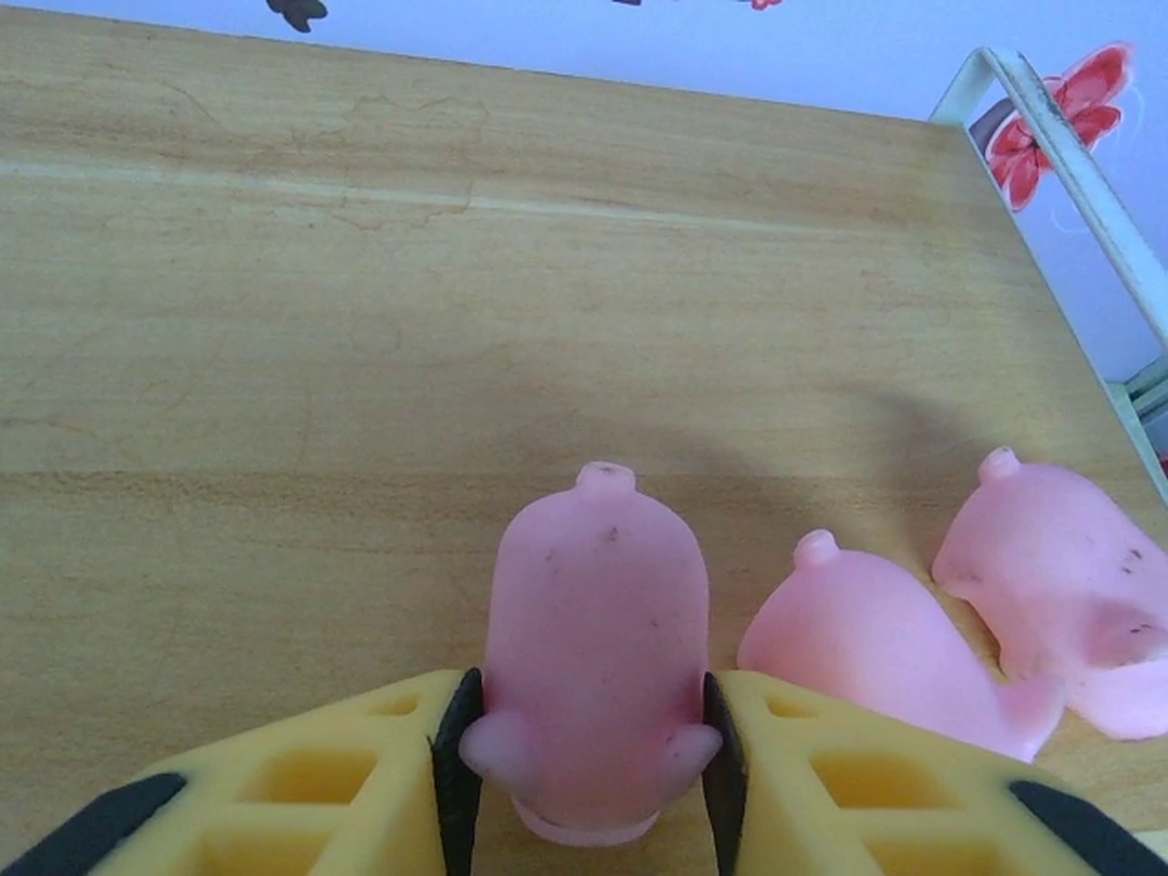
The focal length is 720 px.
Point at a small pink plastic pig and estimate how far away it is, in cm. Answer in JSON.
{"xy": [594, 738], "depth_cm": 8.3}
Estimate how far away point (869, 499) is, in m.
0.141
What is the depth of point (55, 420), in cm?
11.9
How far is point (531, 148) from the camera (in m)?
0.176
